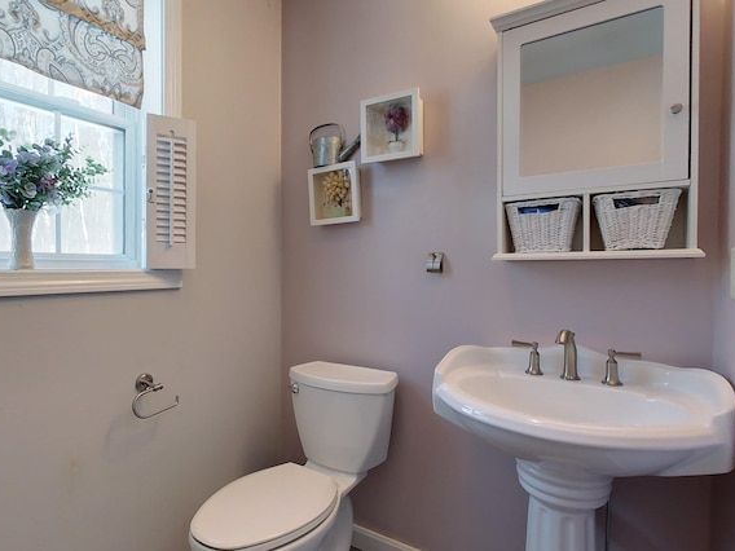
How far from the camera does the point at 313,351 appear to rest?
69.0 inches

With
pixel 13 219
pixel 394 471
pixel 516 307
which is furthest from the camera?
pixel 394 471

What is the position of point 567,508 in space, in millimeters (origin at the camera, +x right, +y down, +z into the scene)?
(503, 589, 1008)

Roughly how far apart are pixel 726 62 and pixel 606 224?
0.48 m

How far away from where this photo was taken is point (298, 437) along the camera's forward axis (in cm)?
179

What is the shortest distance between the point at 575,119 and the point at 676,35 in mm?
280

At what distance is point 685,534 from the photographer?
1.13m

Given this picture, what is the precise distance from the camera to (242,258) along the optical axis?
1.63 meters

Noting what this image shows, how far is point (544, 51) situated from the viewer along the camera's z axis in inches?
47.5

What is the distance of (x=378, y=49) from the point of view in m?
1.57

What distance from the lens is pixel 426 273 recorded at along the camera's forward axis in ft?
4.83

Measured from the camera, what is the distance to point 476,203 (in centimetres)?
138

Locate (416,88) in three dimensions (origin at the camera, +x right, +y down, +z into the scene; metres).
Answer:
(0.18, -0.68, 1.44)

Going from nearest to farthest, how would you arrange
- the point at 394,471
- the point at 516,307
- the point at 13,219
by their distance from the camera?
1. the point at 13,219
2. the point at 516,307
3. the point at 394,471

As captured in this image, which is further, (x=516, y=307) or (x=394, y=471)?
(x=394, y=471)

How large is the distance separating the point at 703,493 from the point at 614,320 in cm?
51

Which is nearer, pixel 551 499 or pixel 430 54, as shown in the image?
pixel 551 499

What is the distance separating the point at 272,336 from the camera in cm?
179

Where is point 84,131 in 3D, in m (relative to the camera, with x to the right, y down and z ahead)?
(-0.91, -0.46, 1.24)

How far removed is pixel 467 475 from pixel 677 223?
103 centimetres

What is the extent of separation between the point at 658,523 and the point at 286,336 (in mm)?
1449

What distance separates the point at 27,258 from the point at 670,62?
5.81 feet

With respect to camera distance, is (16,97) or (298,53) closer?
(16,97)
